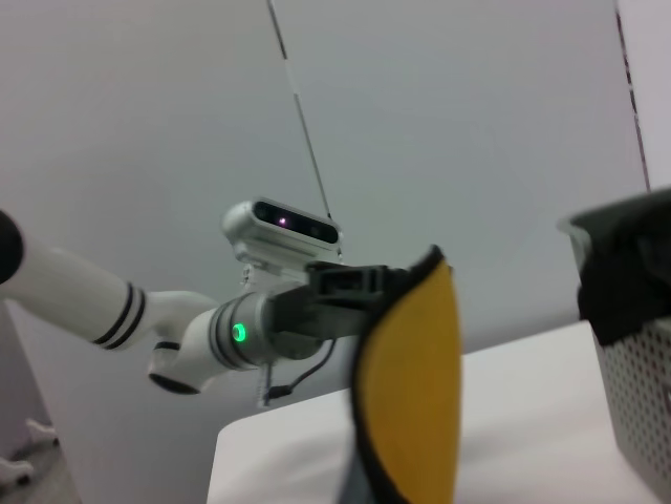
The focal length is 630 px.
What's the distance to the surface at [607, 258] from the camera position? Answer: 41.0 centimetres
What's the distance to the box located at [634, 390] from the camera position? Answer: 45.2 centimetres
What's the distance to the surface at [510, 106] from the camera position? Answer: 79.8 centimetres
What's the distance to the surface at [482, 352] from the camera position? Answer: 85.6 centimetres
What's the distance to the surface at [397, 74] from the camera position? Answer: 76.9 centimetres
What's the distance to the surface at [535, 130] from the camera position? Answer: 80.9 centimetres
